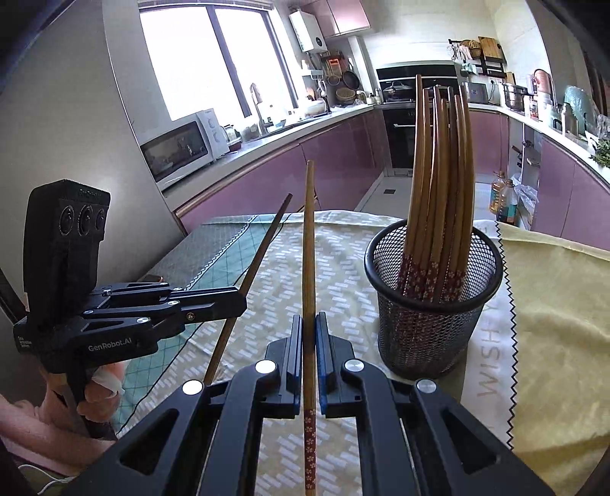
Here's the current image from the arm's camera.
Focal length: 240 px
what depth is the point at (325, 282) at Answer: About 0.274 m.
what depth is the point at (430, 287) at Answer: About 0.143 m.
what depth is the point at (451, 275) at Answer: About 0.137 m.
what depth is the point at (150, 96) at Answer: About 0.752 m.
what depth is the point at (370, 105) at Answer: About 1.837 m.
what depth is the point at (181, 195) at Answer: About 0.622 m.
